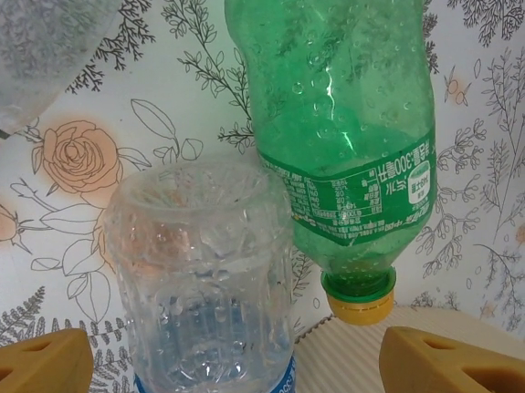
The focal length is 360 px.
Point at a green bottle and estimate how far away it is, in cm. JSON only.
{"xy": [342, 133], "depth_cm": 10.5}
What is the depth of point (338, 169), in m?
0.108
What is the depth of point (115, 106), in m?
0.129
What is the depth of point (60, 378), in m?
0.079
